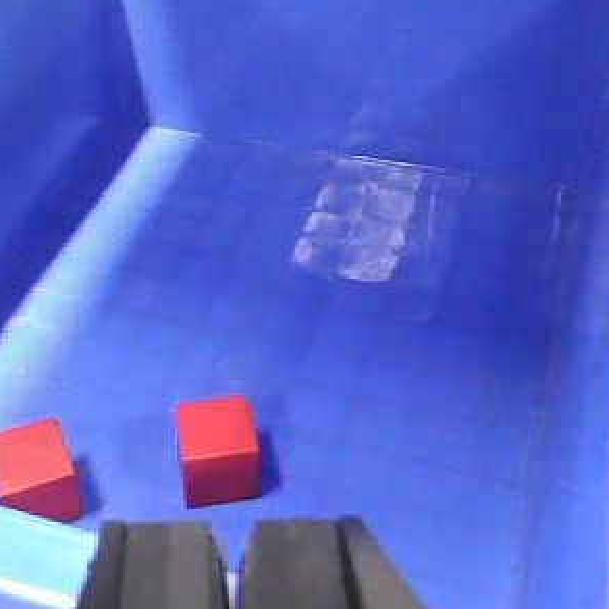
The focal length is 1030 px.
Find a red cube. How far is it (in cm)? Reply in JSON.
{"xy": [217, 429], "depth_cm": 46.6}
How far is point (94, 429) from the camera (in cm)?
51.0
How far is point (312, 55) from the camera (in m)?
0.665
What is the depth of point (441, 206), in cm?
65.3
